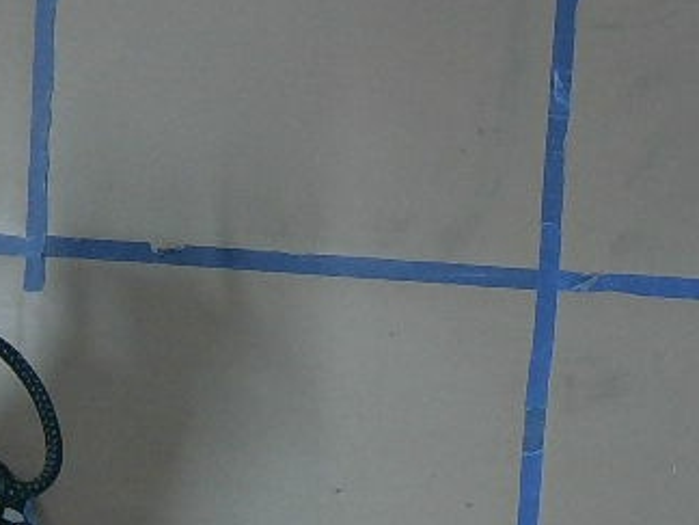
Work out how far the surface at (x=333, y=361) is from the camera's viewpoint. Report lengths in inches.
19.2in
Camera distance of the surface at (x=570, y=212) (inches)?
18.6in
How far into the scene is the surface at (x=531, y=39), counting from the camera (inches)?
18.5in
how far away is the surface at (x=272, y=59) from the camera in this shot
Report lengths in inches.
19.0in
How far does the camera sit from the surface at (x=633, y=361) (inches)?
18.7in
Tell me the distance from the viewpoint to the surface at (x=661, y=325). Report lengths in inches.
18.6in
